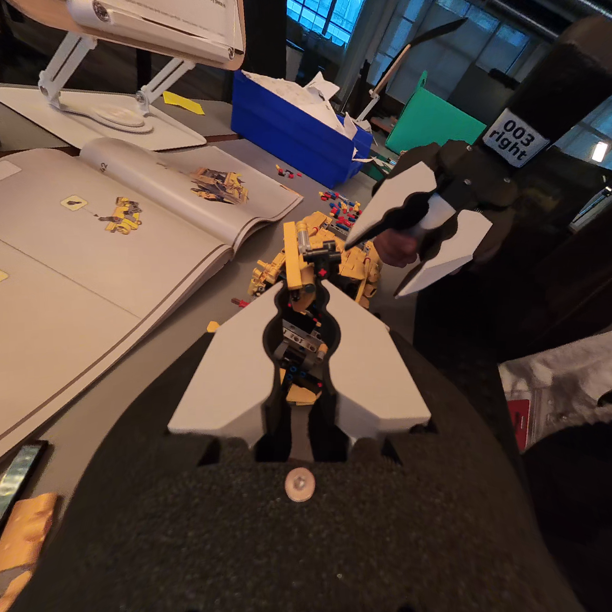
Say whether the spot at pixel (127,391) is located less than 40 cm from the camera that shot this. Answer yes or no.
Yes
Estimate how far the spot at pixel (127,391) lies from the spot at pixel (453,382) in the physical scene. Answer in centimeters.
About 28.4 cm
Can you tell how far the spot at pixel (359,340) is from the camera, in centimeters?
About 9.1 cm
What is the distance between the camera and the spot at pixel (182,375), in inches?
About 3.0 in
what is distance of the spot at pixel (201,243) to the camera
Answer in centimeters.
About 24.7 cm
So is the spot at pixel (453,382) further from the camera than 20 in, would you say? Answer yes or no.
No
